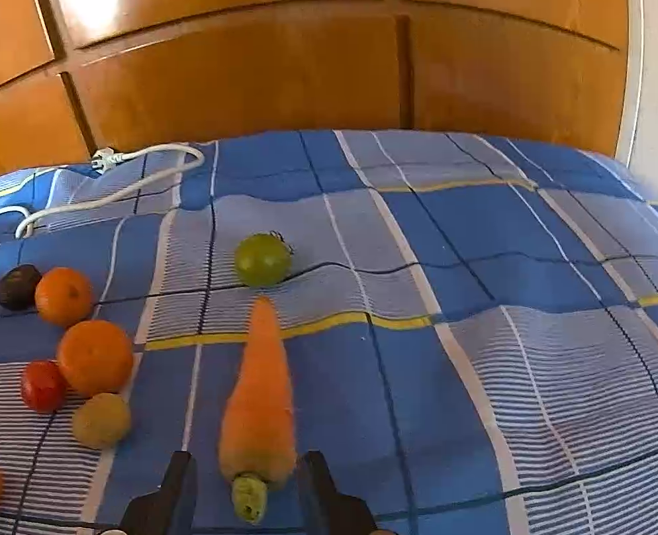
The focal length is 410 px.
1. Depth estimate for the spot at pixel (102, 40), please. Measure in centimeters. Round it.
I'd estimate 37 centimeters.
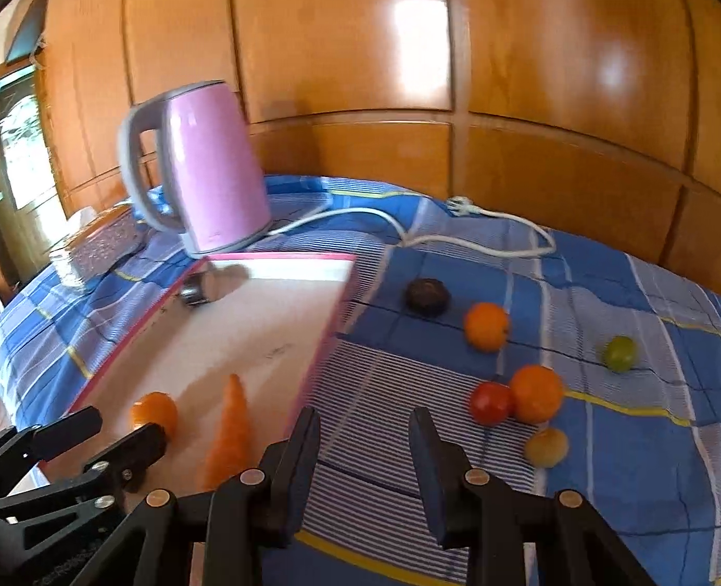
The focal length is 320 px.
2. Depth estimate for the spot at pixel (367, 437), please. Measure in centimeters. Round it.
I'd estimate 19 centimeters.
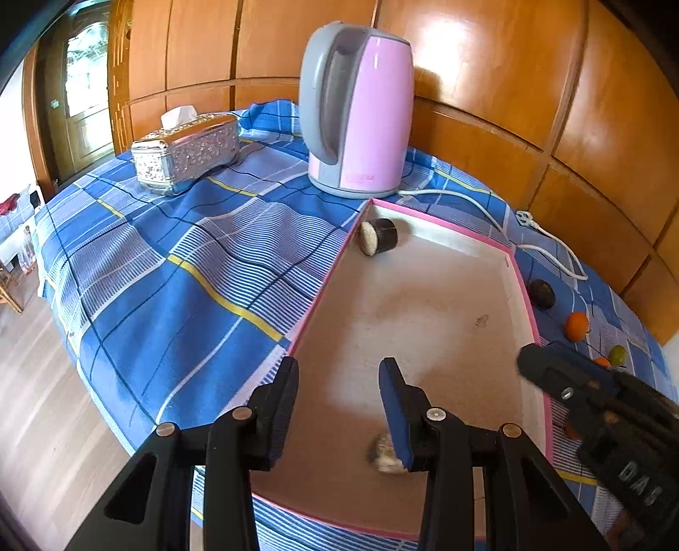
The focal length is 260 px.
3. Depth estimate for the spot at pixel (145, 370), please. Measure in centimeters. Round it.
I'd estimate 15 centimeters.
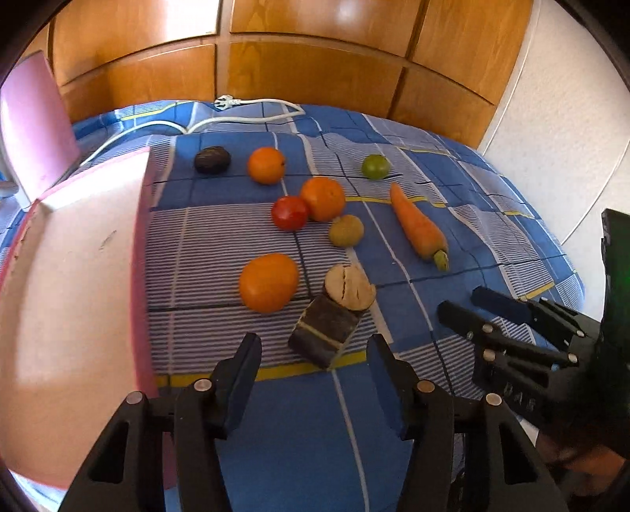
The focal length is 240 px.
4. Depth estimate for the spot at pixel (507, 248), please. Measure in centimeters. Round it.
I'd estimate 25 centimeters.
